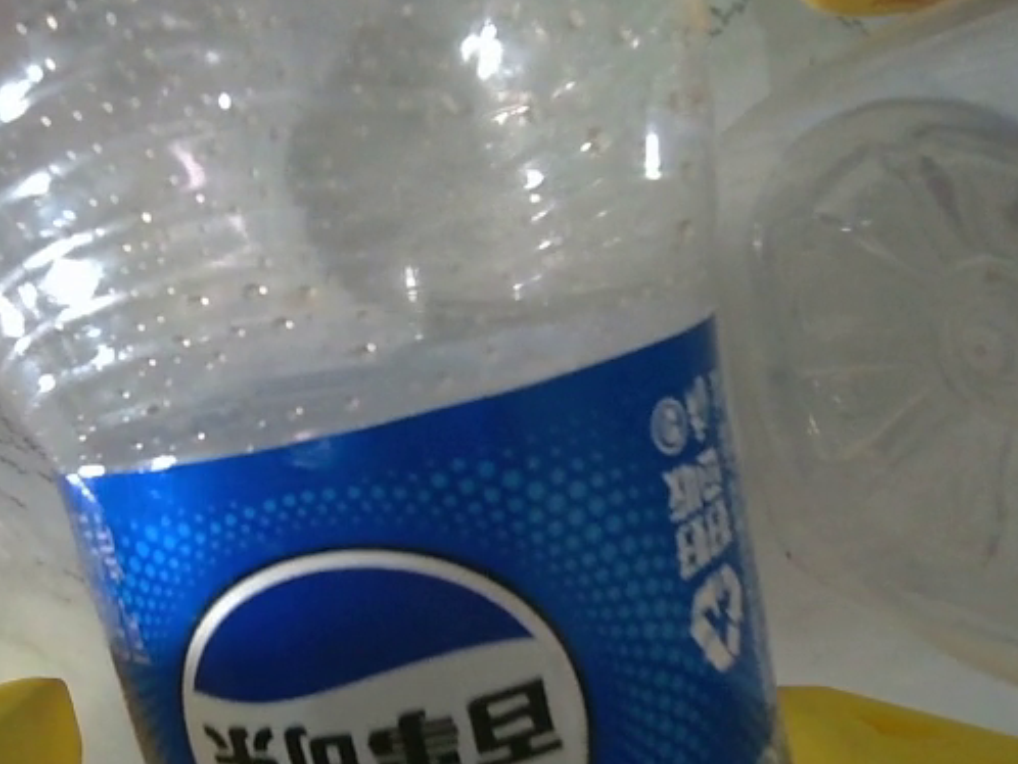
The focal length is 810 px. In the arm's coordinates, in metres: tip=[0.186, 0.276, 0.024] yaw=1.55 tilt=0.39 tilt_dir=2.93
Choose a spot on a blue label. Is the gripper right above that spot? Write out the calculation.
Blue label: at (442, 654)
Going straight down, the gripper lands at: (414, 682)
Offset right in the picture ≈ -0.001 m
Offset up in the picture ≈ 0.023 m
Picture right, in the arm's axes = (cos(yaw), sin(yaw)) = (cos(1.55), sin(1.55)) = (0.021, 1.000)
Picture up, in the arm's axes = (-sin(yaw), cos(yaw)) = (-1.000, 0.021)
Move = offset right × picture right + offset up × picture up = -0.001 × (0.021, 1.000) + 0.023 × (-1.000, 0.021) = (-0.023, -0.001) m
Goal = tip + move = (0.186, 0.276) + (-0.023, -0.001) = (0.163, 0.275) m
Length of the move = √((-0.023)² + (-0.001)²) = 0.023 m
Lined up (within 0.02 m)? 0.023 ≥ 0.02, so no
